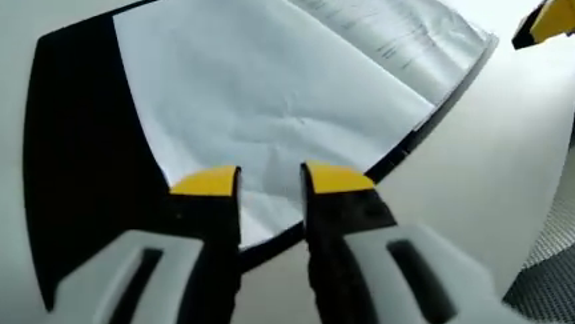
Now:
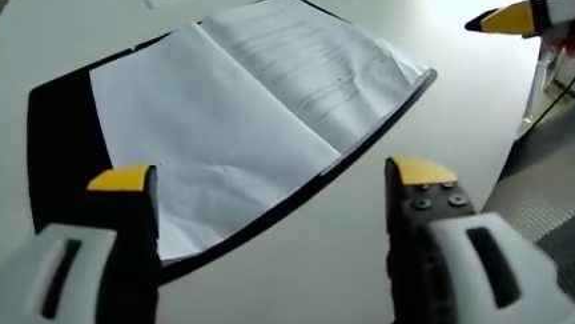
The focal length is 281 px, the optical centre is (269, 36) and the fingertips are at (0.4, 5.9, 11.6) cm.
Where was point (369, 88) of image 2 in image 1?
[445, 42]
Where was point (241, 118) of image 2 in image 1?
[313, 62]
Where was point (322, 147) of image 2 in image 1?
[414, 97]
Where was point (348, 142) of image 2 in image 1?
[437, 93]
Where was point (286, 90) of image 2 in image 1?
[360, 36]
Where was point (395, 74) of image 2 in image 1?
[467, 31]
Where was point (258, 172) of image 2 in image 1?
[347, 126]
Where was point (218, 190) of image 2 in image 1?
[294, 148]
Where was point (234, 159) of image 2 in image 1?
[312, 109]
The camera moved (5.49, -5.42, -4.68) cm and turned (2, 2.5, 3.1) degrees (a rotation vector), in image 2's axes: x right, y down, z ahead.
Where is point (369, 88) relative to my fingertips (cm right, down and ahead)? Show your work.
Same point in image 1: (445, 42)
Lens distortion: too large to triangulate
Depth: about 29.9 cm
Right of the camera: about 11.3 cm
Down from the camera: about 5.8 cm
From the fingertips = (right, down, depth) - fingertips = (11.3, 5.8, 29.9) - (0.4, 5.9, 11.6) = (10.9, -0.1, 18.3) cm
Would closing now pinch that exact spot? no
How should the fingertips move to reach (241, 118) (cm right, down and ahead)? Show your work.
Same point in image 1: (313, 62)
Lens distortion: small
Without the rotation = (313, 62) rotated by (-2, -2.5, -3.1) degrees = (302, 70)
Parallax in x = 302 - 241 = 61 px
Pixels from centre = 302 - 269 = 33 px
Depth = (focal length * move right - pixels from centre * move ahead) / parallax = (281 * 5.49 - 33 * (-4.68)) / 61 = (1542.69 - (-154.44)) / 61 = 1697.13 / 61 = 27.8 cm
Right of the camera: about -2.9 cm
Down from the camera: about 8.3 cm
From the fingertips = (right, down, depth) - fingertips = (-2.9, 8.3, 27.8) - (0.4, 5.9, 11.6) = (-3.3, 2.4, 16.2) cm
Would closing now pinch that exact spot? no
